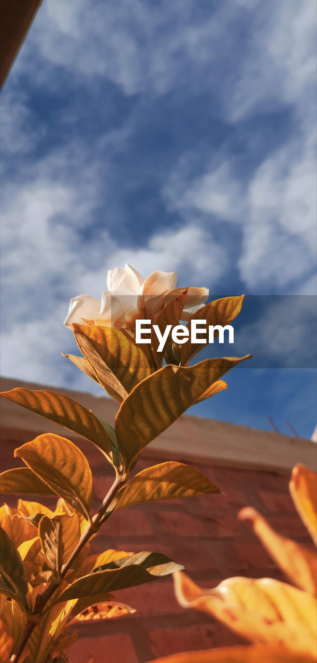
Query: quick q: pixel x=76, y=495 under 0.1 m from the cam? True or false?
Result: False
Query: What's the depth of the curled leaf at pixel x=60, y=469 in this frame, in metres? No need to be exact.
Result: The camera is 0.28 m from the curled leaf at pixel x=60, y=469.
